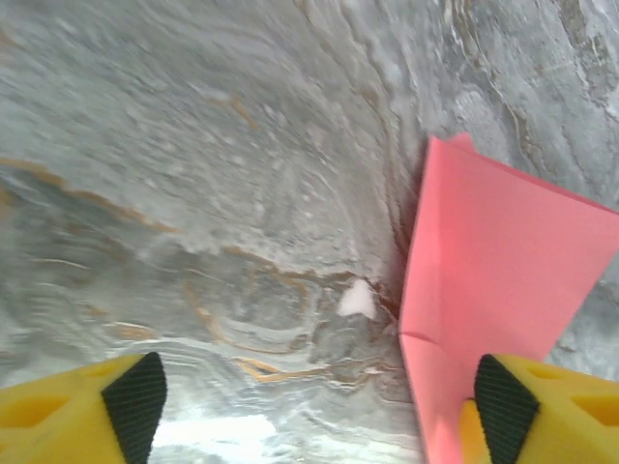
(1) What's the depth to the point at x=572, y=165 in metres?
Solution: Approximately 0.266 metres.
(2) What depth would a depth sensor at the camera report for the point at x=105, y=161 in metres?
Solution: Approximately 0.116 metres.
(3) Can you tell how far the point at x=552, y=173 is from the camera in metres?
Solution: Approximately 0.253 metres.
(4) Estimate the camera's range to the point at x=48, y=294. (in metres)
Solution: Approximately 0.111 metres.
